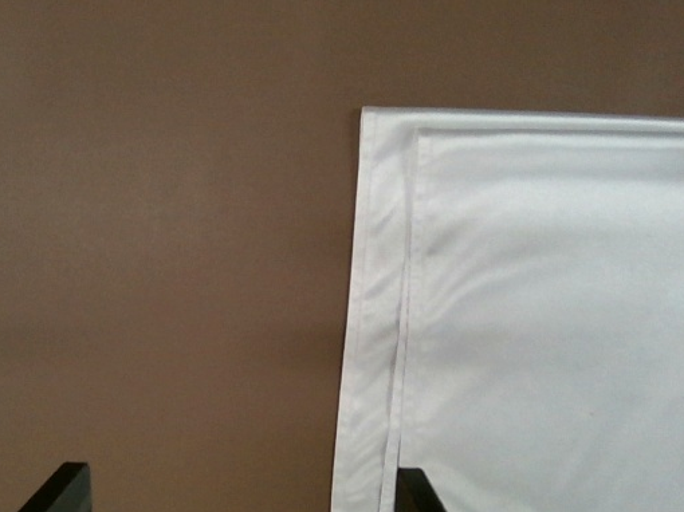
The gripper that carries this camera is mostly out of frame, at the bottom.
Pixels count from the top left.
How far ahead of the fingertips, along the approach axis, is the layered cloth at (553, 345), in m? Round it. 0.27 metres in the pointing direction.
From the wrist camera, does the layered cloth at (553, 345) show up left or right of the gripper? Should be right.
